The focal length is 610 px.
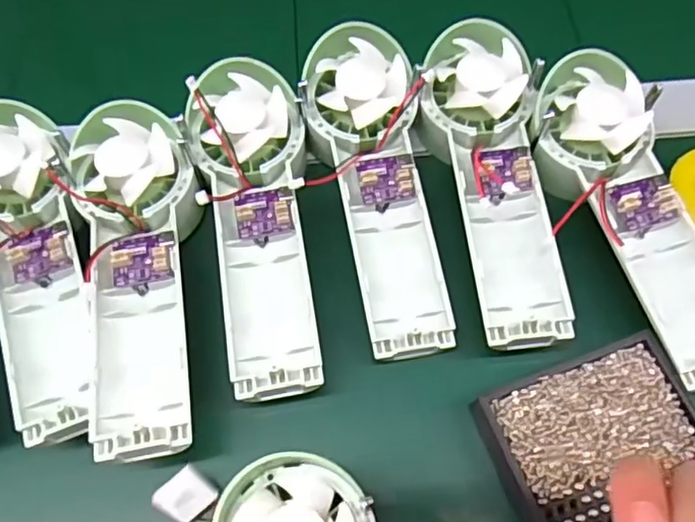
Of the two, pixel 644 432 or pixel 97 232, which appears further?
pixel 97 232

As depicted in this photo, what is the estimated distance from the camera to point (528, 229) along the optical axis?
0.314 m

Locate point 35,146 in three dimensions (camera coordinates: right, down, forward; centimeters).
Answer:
(-16.1, -5.9, 31.5)

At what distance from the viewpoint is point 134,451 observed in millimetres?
258

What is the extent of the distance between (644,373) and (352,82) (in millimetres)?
203

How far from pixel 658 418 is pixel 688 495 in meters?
0.106

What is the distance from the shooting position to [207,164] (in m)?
0.326

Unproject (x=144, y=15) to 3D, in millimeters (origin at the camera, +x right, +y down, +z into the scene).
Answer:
(-267, -323, 801)

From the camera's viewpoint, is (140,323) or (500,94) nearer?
(140,323)

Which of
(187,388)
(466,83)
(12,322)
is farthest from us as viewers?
(466,83)

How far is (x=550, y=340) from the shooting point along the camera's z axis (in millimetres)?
288

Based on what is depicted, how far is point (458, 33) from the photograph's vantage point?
1.090 ft

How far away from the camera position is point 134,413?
0.915ft

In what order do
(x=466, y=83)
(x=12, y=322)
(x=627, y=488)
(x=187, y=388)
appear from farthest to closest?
(x=466, y=83) > (x=12, y=322) > (x=187, y=388) > (x=627, y=488)

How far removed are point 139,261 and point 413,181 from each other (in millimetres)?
144

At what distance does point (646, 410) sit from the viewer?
10.71 inches

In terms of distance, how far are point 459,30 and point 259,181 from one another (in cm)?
13.6

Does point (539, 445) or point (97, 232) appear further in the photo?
point (97, 232)

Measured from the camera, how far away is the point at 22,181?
312 millimetres

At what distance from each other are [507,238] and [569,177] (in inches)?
1.86

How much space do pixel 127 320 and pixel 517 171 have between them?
0.210m

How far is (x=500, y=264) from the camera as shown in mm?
315

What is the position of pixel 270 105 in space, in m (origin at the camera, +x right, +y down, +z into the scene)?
(-0.040, -0.082, 0.321)
